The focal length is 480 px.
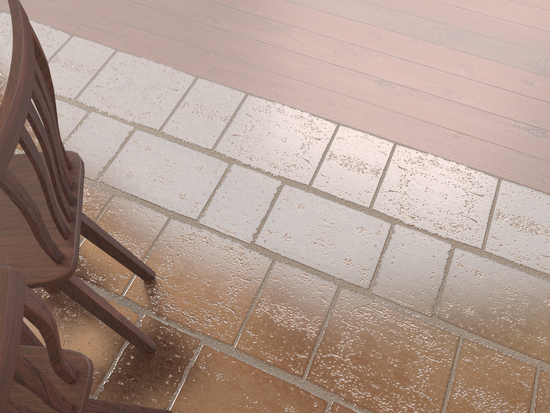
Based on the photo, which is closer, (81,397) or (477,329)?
(81,397)

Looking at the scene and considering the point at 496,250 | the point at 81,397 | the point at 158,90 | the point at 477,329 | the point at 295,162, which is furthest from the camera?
the point at 158,90

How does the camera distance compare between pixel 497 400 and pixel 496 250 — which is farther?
pixel 496 250

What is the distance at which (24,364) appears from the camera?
2.16 feet

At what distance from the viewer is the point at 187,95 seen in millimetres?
2536

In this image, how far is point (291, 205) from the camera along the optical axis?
221 cm

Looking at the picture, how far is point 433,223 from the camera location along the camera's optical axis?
2.16 meters

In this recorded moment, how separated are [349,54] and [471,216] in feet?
3.75

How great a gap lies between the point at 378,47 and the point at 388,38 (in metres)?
0.09

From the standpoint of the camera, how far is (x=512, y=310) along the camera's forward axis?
6.43ft

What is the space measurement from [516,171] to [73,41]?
2494 millimetres

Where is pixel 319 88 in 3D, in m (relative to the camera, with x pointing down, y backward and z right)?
(-0.63, -2.56, 0.24)

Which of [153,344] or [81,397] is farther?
[153,344]

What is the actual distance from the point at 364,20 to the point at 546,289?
178 centimetres

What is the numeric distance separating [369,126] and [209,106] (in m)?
0.84

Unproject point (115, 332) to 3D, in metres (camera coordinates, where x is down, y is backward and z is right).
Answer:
(0.51, -1.91, -0.64)

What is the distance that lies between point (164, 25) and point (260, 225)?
1446mm

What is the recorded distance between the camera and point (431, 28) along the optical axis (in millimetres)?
2798

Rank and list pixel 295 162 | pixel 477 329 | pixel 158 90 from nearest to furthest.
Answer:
1. pixel 477 329
2. pixel 295 162
3. pixel 158 90

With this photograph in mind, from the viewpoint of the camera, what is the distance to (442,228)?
7.05ft

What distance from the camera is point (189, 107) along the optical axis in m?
2.50

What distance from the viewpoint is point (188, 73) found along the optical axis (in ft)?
8.58

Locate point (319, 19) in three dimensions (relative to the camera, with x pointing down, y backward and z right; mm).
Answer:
(-1115, -2836, 264)
